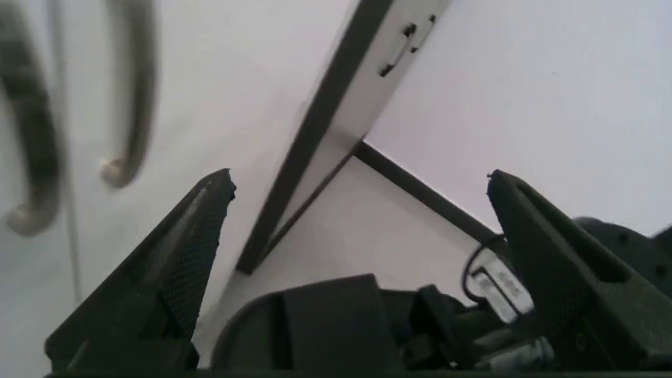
Pixel (18,337) is how far from the camera?
(A) 44 cm
(B) 93 cm
(C) 21 cm
(D) 197 cm
=> C
